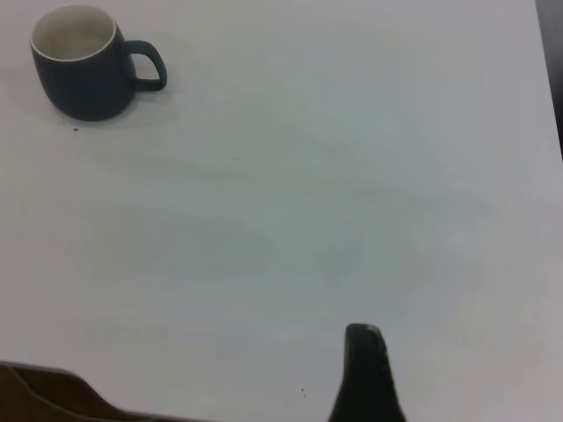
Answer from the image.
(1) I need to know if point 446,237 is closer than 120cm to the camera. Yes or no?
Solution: yes
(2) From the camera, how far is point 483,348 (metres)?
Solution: Point 483,348 appears at a camera distance of 0.473m.
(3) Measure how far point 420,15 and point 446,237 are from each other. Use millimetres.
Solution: The distance from point 420,15 to point 446,237 is 304mm.
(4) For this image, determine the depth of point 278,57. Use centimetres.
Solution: Along the camera's viewing axis, point 278,57 is 62.8cm out.
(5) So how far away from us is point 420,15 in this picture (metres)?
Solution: The range from the camera to point 420,15 is 0.665m.
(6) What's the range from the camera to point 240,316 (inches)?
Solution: Looking through the camera, point 240,316 is about 18.9in away.
